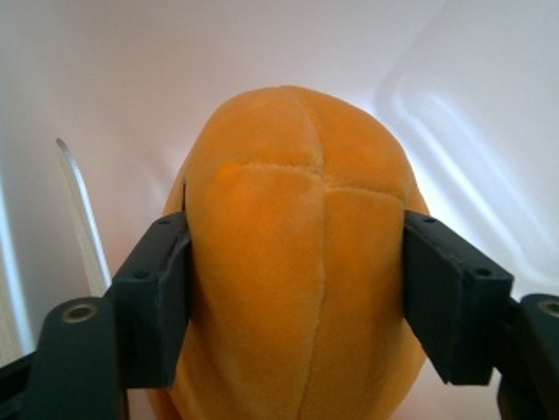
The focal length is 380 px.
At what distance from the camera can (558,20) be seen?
201 mm

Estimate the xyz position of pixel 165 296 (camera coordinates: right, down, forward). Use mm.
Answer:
(-21, 16, 69)

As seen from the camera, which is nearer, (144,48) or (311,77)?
(144,48)

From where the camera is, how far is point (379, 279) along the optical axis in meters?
0.085

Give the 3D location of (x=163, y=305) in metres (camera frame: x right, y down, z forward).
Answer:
(-0.021, 0.017, 0.068)

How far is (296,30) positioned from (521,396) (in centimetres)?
19.1

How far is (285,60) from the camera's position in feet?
0.714

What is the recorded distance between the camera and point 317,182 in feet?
0.265

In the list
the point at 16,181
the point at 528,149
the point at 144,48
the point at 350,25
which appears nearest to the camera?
the point at 16,181

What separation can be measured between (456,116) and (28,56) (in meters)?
0.248

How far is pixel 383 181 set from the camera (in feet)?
0.291

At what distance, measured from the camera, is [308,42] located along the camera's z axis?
0.705 ft

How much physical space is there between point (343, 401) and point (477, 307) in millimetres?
33

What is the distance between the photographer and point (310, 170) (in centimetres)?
8.1

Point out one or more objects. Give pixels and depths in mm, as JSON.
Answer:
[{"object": "plush ball", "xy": [301, 263], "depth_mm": 76}]

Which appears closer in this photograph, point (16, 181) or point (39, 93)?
point (16, 181)

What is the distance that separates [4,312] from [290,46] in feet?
0.706

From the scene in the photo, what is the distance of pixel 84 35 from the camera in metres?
0.141
